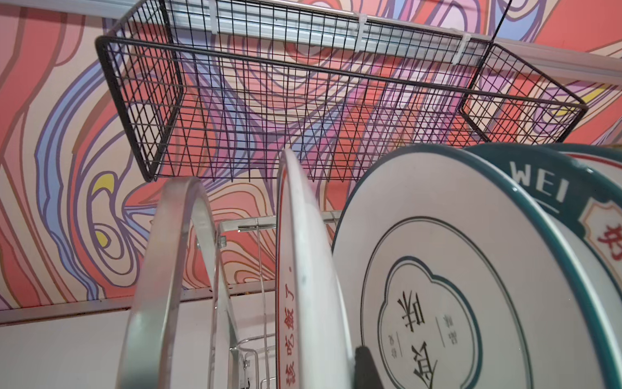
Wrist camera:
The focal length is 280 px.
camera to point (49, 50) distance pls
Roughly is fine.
32 centimeters
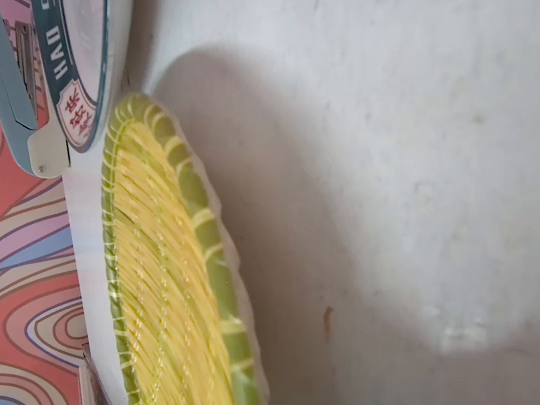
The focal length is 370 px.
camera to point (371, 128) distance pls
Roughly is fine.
7 centimeters
